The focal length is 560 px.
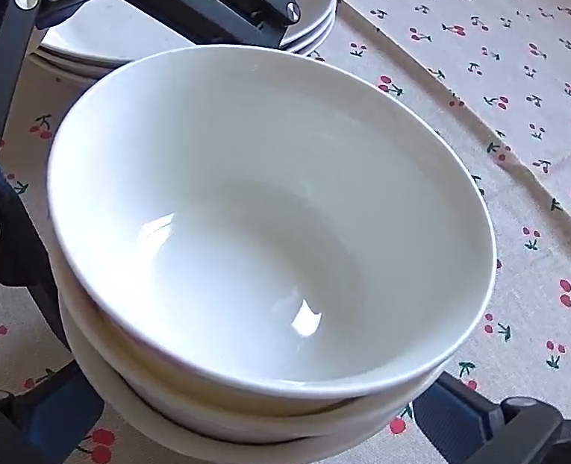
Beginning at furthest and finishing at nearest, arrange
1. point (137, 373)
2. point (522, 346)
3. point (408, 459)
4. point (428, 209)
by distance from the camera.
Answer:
point (522, 346), point (408, 459), point (428, 209), point (137, 373)

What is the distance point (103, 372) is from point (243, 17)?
0.467 feet

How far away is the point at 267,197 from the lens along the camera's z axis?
15.8cm

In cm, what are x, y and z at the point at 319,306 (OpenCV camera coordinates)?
(0.9, 2.0, 15.0)

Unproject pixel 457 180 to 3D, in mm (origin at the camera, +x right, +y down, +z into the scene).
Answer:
(45, -14, 140)

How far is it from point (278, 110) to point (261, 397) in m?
0.088

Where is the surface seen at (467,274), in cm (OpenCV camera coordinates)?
(4.2, 1.0, 12.4)

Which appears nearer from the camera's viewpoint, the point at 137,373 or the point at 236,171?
the point at 137,373

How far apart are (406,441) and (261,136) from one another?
0.386 ft

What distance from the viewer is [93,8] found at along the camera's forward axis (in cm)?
30.0

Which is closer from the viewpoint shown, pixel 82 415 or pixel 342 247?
pixel 82 415

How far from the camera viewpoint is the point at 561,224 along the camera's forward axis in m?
0.260

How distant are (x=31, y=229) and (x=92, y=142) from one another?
0.035 meters

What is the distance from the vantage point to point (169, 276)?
0.478 feet

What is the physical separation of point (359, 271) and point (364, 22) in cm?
23.4

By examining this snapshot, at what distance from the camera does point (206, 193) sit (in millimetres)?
154

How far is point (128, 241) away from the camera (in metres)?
0.140

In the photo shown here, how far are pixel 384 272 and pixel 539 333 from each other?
0.390 feet

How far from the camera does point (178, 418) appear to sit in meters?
0.100

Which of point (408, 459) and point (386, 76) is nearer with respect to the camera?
point (408, 459)

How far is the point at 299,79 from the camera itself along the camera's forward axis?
0.500 ft

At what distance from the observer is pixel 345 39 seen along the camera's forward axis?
328 mm

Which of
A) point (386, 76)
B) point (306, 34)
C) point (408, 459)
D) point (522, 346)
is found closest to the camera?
point (408, 459)
